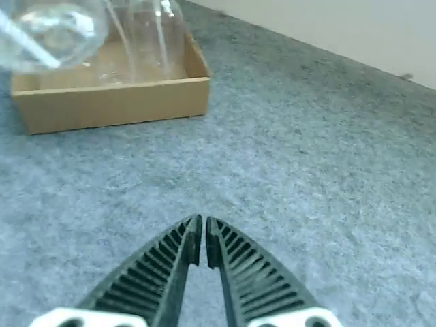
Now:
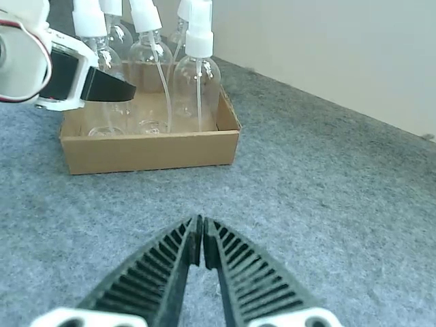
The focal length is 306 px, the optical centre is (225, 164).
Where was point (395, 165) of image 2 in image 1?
[374, 107]
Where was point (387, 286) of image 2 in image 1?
[365, 227]
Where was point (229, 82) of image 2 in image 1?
[198, 26]
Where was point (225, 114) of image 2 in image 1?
[193, 59]
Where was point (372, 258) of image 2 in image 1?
[350, 201]
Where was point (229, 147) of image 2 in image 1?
[201, 96]
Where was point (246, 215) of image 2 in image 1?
[224, 166]
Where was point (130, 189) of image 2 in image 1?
[99, 146]
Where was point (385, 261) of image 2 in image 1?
[363, 203]
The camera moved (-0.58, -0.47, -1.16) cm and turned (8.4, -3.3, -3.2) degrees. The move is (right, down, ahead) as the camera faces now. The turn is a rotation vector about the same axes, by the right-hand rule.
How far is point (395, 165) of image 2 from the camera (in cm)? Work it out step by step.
In image 1: (374, 107)
Lens distortion: small
With the camera's turn undone = (374, 107) rotated by (-8.4, 3.3, 3.2) degrees = (396, 160)
Shift in y = 160 - 165 = -5 px, too small to triangulate
Depth by eye ~ 34.9 cm
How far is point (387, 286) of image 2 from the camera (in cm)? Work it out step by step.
In image 1: (365, 227)
Lens distortion: small
With the camera's turn undone = (365, 227) rotated by (-8.4, 3.3, 3.2) degrees = (389, 287)
Shift in x = 389 - 387 = 2 px, too small to triangulate
Depth by eye ~ 23.3 cm
